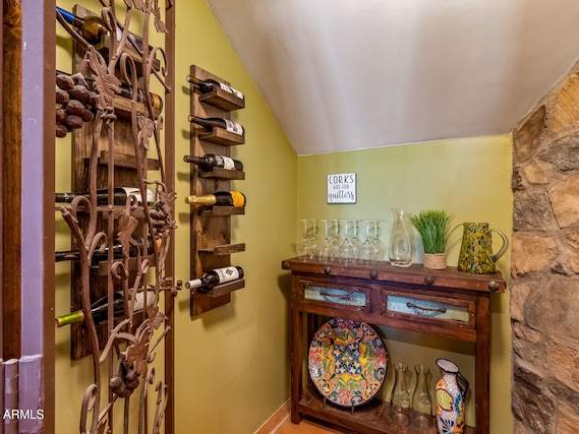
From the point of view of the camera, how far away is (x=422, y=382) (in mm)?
1443

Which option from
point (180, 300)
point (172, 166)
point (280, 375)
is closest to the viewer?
point (172, 166)

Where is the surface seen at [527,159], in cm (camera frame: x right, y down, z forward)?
(100, -24, 121)

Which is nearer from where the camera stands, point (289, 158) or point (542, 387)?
point (542, 387)

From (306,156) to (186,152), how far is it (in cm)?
85

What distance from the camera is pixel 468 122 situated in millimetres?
1325

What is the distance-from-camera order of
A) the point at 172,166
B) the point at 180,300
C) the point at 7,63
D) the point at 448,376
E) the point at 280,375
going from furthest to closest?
the point at 280,375
the point at 448,376
the point at 180,300
the point at 172,166
the point at 7,63

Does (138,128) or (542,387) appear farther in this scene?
(542,387)

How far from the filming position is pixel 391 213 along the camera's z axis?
1551 millimetres

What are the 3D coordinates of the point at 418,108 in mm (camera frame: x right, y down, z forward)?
(596, -500, 1338)

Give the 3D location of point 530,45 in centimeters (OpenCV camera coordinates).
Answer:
(85, -60, 101)

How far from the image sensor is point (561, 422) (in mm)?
1006

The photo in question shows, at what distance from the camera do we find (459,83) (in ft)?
3.94

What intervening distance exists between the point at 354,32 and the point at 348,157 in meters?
0.67

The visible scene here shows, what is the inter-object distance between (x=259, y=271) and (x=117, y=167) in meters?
0.86

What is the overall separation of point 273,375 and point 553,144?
166 cm

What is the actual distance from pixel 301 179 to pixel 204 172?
788 millimetres

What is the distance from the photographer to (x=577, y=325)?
3.19 ft

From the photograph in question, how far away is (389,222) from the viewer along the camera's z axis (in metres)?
1.56

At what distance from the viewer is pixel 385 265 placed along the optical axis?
1.41m

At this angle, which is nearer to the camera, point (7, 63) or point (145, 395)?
point (7, 63)

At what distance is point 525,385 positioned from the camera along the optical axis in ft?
3.86

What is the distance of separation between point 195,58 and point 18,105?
2.88ft
